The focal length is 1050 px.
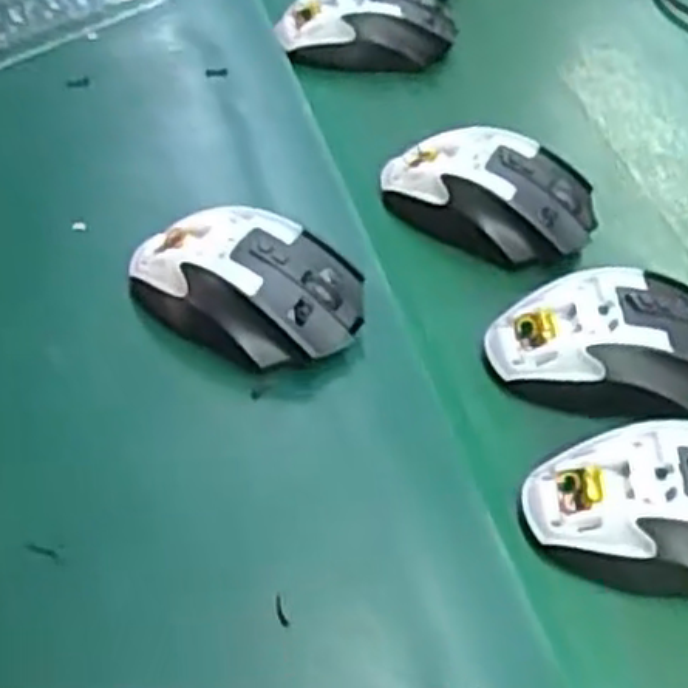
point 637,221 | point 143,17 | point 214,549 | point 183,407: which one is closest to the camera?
point 214,549

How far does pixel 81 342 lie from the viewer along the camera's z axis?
19.27 inches

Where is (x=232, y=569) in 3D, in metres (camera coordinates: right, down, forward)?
(-0.045, 0.091, 0.415)

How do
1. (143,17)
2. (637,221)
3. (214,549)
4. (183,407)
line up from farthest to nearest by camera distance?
(143,17) → (637,221) → (183,407) → (214,549)

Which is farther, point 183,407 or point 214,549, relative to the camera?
point 183,407

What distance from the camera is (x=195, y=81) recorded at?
655 mm

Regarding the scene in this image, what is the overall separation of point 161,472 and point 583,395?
7.84 inches

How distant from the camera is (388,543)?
0.43 metres

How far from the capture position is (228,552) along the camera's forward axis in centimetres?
42.0

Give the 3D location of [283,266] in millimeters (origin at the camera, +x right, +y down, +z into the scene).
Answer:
(-29, -36, 491)

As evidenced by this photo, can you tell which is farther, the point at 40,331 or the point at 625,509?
the point at 40,331

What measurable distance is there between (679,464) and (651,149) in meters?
0.29

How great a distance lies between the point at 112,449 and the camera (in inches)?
17.67

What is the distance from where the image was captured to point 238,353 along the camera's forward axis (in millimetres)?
485

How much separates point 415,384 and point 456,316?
0.185 ft

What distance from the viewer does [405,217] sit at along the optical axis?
59.2 cm

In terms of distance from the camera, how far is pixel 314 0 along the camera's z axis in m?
0.70

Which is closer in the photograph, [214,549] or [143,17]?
[214,549]

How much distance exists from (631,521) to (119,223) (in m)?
0.30

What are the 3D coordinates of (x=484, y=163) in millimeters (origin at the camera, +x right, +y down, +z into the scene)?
(75, -98, 576)

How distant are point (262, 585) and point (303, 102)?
366 millimetres

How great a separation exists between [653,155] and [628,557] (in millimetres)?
320

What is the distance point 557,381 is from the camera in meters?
0.49
